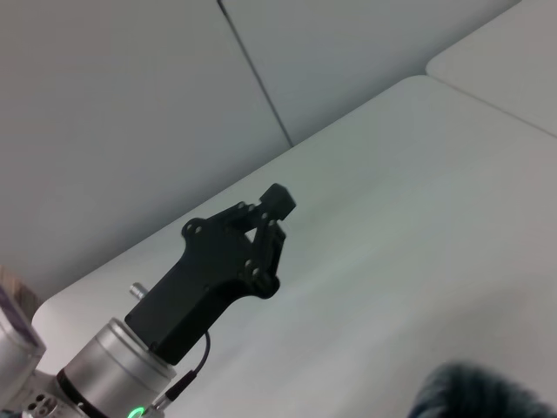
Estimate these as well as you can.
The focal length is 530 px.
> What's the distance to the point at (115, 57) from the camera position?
0.552 metres.
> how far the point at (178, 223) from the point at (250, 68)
0.209 metres.
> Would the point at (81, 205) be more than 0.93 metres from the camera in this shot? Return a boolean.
False
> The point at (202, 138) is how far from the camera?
0.642 metres.
